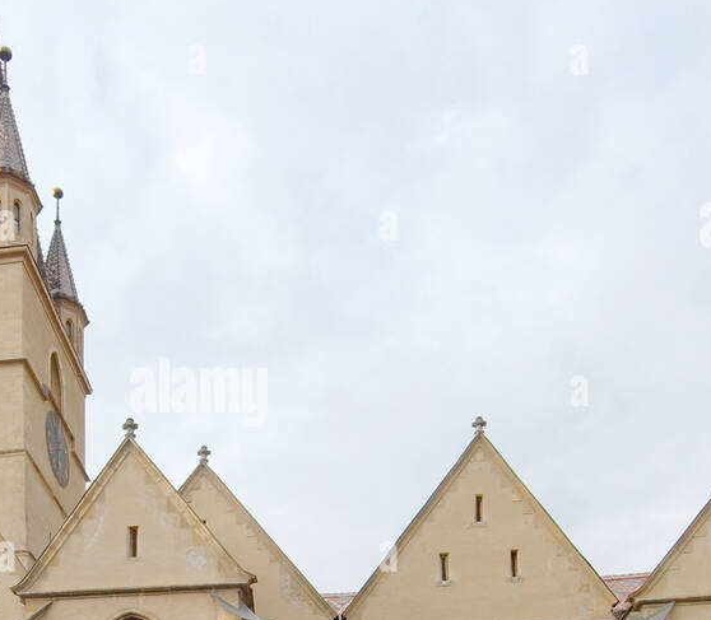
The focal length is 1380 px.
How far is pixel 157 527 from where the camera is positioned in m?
34.2

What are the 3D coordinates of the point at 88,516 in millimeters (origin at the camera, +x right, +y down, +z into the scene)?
(-6780, 5234, 34478)

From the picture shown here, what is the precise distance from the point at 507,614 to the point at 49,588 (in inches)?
474

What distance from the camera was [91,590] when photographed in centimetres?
3363

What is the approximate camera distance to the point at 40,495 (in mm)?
46240

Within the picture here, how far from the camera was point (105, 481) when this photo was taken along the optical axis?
3474 cm

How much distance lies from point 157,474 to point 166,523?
4.45ft

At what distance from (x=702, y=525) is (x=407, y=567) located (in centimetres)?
791

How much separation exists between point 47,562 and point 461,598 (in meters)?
11.0

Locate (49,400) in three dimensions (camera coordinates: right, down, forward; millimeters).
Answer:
(-11000, 3207, 48876)

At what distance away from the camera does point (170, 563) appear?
33856 millimetres

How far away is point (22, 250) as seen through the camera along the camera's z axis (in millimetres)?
46417

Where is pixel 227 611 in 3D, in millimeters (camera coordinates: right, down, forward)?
(-3061, 7281, 32793)

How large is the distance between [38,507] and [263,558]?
1149cm

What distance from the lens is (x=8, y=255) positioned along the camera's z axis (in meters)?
46.4

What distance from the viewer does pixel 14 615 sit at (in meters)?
37.2

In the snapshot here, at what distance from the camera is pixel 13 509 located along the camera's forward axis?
43.6m

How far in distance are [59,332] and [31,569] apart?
1851cm
